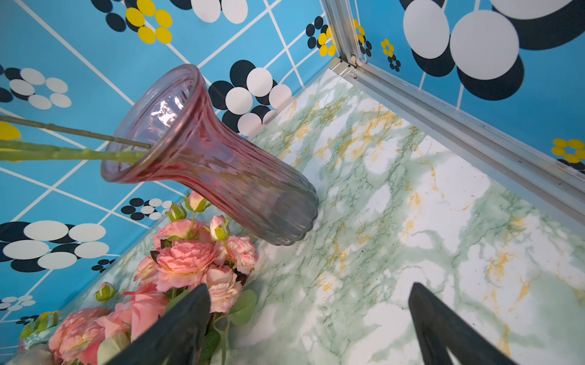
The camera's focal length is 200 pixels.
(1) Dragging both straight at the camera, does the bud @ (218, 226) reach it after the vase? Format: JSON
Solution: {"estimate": "yes"}
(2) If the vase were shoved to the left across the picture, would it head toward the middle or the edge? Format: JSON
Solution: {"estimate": "the edge"}
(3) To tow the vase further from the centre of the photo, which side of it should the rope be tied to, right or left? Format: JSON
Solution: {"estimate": "left"}
